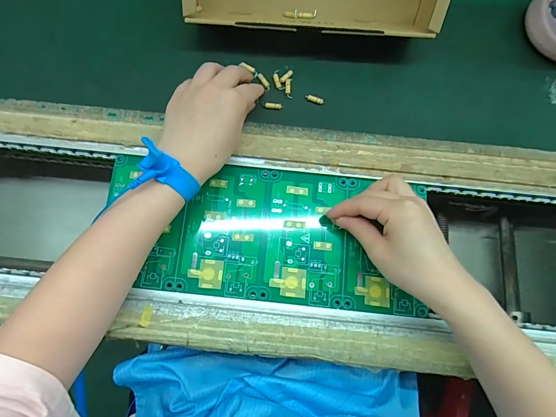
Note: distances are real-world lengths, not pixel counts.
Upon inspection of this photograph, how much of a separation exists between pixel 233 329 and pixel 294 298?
0.068m

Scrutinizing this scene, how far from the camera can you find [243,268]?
33.7 cm

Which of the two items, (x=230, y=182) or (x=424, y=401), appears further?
(x=424, y=401)

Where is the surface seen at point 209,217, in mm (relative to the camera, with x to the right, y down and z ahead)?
(-74, 9, 345)

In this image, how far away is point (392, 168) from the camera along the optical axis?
36.3 centimetres

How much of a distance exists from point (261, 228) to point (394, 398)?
0.286m

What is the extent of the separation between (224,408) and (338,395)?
14.4cm

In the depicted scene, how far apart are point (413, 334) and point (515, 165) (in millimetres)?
213

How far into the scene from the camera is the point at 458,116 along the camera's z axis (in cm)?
37.9

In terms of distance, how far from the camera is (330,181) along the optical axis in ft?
1.200

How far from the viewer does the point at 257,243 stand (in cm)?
34.4

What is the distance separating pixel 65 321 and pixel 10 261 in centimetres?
22.2

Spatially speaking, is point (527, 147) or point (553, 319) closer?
point (527, 147)

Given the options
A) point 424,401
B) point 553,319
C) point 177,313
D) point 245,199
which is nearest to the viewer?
point 177,313

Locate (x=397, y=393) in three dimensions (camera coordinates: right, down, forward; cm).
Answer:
(15.1, 23.7, 43.9)

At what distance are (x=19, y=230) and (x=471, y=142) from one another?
0.587 metres

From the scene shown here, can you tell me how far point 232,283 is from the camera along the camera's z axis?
13.11 inches

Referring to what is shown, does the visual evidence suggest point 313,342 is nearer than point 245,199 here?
Yes

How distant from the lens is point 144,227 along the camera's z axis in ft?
0.881

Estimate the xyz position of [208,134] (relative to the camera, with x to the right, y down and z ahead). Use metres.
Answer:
(-0.062, -0.065, 0.288)

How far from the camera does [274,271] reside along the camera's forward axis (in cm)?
33.9

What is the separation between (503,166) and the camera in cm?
37.4

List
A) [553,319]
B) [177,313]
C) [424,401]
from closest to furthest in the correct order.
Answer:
[177,313] < [553,319] < [424,401]
